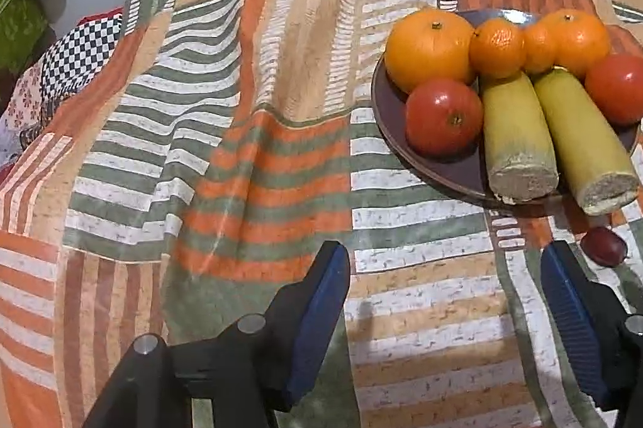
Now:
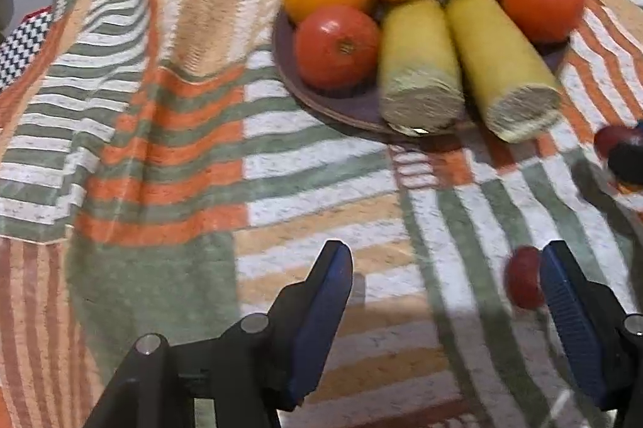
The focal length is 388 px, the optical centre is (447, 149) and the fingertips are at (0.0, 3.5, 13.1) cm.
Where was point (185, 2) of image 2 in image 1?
[282, 47]
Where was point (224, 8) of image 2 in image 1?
[317, 55]
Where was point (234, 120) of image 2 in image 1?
[340, 172]
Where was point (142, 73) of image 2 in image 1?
[233, 109]
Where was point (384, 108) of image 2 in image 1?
[493, 181]
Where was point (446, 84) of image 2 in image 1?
[547, 165]
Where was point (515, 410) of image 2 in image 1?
out of view
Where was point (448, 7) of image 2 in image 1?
[539, 85]
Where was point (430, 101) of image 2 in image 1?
[534, 179]
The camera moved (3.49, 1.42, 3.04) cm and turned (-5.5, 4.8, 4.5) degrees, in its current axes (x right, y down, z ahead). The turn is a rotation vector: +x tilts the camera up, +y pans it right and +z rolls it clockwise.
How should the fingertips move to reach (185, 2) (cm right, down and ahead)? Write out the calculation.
Same point in image 1: (282, 47)
Lens distortion: too large to triangulate
Estimated depth ≈ 21.2 cm
Right of the camera ≈ -18.5 cm
Down from the camera ≈ -10.3 cm
Offset = (right, down, depth) − fingertips = (-18.5, -10.3, 21.2) − (0.0, 3.5, 13.1) = (-18.5, -13.8, 8.1) cm
Between the fingers? no
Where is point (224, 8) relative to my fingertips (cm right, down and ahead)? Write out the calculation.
Same point in image 1: (317, 55)
Lens distortion: too large to triangulate
Estimated depth ≈ 24.5 cm
Right of the camera ≈ -17.0 cm
Down from the camera ≈ -10.7 cm
Offset = (right, down, depth) − fingertips = (-17.0, -10.7, 24.5) − (0.0, 3.5, 13.1) = (-17.0, -14.2, 11.4) cm
Between the fingers? no
